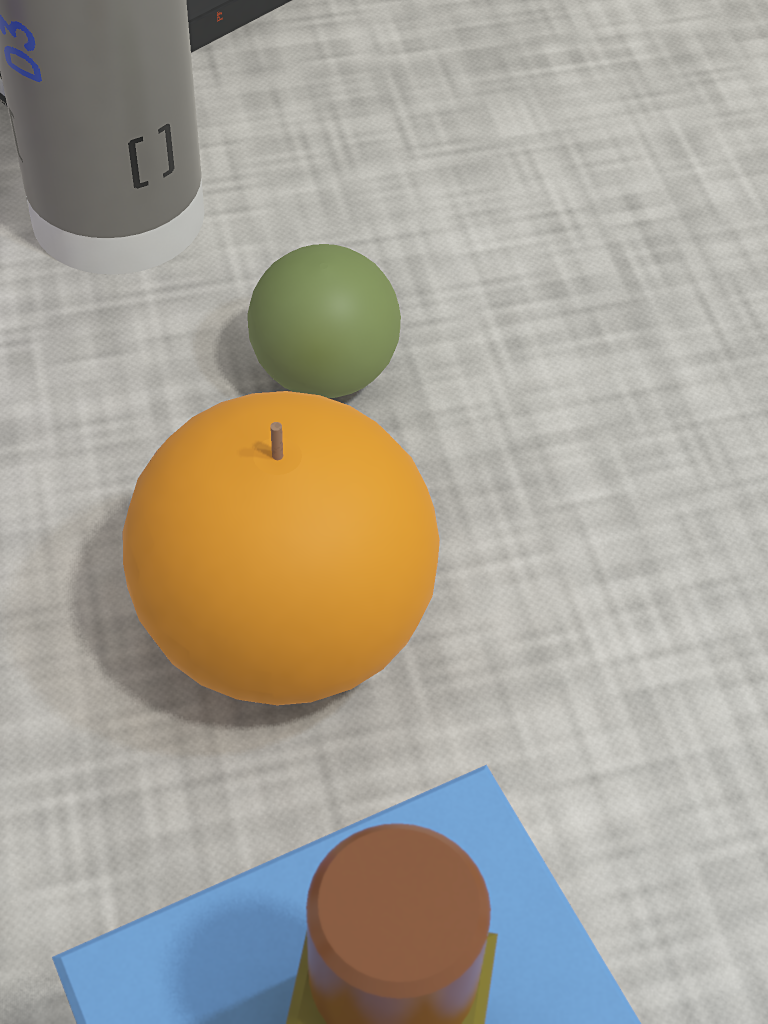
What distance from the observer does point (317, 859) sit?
0.231 m

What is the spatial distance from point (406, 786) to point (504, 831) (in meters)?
0.148

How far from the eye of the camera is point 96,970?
22.0 cm

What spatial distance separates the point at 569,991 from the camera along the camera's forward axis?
0.722 ft

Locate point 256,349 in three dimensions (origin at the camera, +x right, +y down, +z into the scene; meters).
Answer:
(-0.035, -0.045, 0.437)

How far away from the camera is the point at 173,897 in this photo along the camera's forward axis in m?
0.362

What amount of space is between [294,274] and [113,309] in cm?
7.4

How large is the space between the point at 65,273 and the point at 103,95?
0.228ft

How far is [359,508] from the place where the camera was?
1.148 ft

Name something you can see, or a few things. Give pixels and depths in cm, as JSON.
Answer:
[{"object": "ball", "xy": [324, 321], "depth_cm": 42.2}]

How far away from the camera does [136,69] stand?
42.8 centimetres

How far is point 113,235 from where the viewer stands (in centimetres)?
47.0

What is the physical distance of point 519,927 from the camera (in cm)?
22.6

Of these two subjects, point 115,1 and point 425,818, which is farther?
point 115,1

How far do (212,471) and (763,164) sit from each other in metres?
0.258

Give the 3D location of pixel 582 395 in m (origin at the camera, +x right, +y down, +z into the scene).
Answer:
(0.057, -0.034, 0.458)

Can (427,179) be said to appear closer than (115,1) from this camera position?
No

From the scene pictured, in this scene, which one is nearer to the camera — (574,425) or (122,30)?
(122,30)
